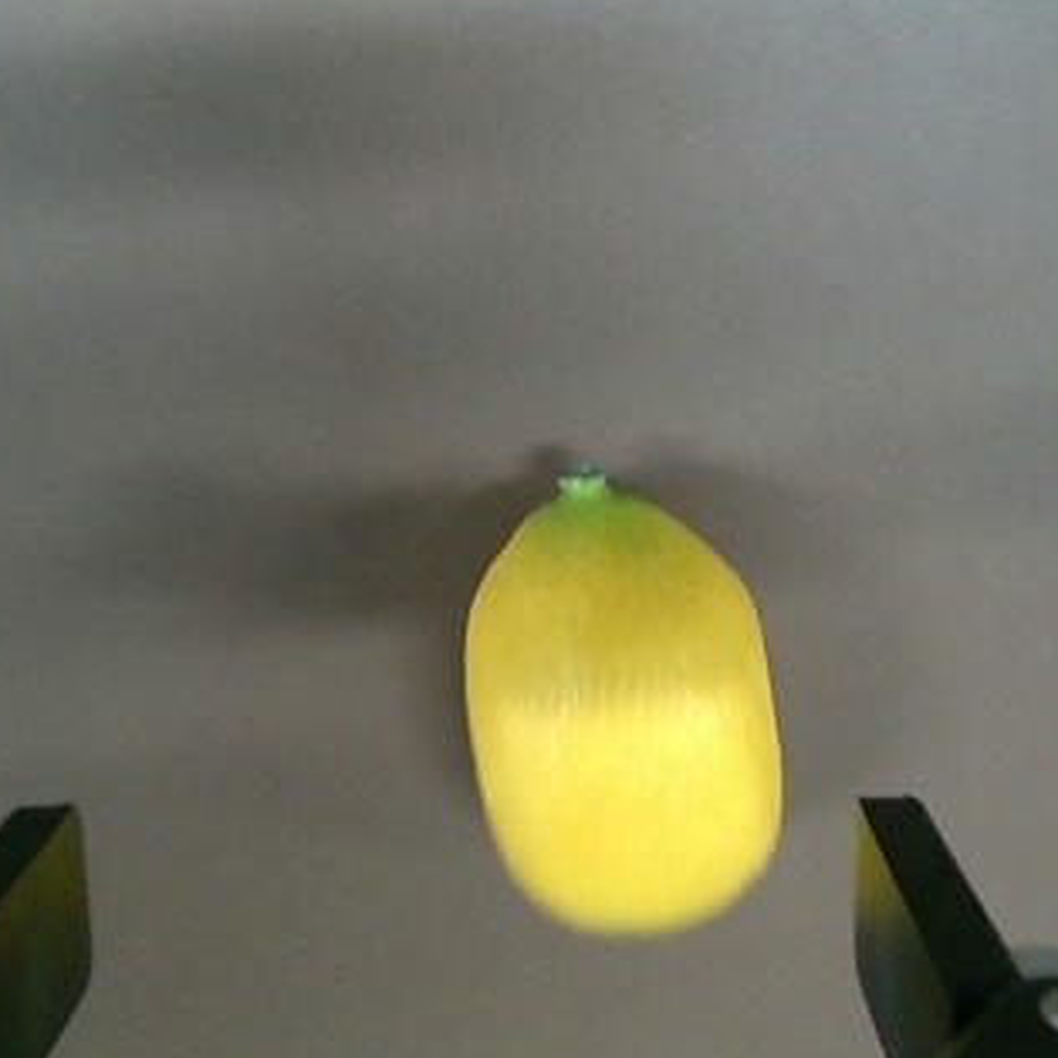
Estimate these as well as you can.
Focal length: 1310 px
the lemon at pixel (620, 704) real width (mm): 57
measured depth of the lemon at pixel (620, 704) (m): 0.230
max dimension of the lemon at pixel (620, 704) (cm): 9.1
